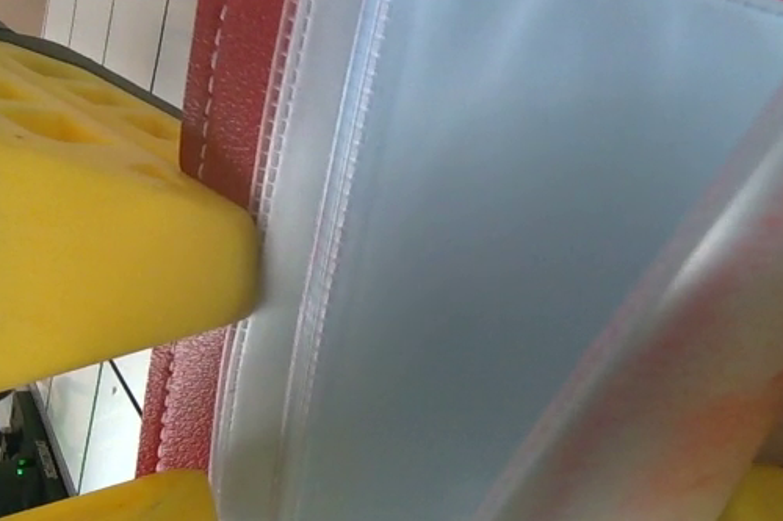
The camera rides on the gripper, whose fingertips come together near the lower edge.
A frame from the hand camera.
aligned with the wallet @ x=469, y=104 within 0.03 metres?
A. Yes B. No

B. No

